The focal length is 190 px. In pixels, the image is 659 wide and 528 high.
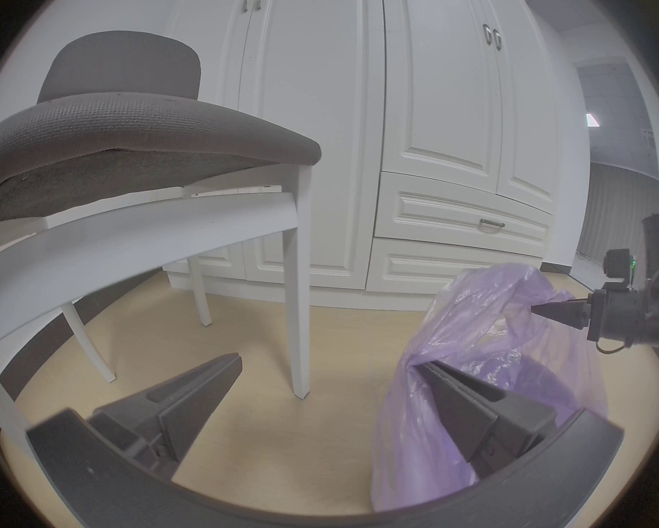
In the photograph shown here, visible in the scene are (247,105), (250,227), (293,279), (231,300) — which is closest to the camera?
(250,227)

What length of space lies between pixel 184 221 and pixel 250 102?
1.717 feet

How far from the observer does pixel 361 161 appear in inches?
17.81

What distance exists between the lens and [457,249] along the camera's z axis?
0.535m

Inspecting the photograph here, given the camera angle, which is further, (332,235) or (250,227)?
(332,235)

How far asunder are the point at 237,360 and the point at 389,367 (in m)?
0.440

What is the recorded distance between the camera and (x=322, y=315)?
603 millimetres

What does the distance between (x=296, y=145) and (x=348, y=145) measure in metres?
0.371

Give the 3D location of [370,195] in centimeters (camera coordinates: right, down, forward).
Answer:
(11.2, -18.6, 48.7)

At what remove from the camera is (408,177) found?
460mm

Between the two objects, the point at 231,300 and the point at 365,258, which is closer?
the point at 365,258

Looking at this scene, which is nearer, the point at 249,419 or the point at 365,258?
the point at 249,419

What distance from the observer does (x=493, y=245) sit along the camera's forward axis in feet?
1.696

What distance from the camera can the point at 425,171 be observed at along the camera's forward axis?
45.2cm

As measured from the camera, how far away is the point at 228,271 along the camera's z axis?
0.592 m

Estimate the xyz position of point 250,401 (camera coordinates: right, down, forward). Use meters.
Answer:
(-0.158, 0.280, 0.309)

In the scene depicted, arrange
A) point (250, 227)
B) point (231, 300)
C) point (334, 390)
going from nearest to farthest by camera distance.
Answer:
point (250, 227) → point (334, 390) → point (231, 300)

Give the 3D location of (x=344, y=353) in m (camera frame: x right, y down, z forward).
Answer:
(0.040, 0.233, 0.457)

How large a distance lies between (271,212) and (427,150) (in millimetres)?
494

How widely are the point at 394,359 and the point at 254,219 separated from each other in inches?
18.57

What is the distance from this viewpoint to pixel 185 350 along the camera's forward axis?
391 millimetres

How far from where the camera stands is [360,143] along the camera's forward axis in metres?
0.434

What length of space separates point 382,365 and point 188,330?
1.838ft
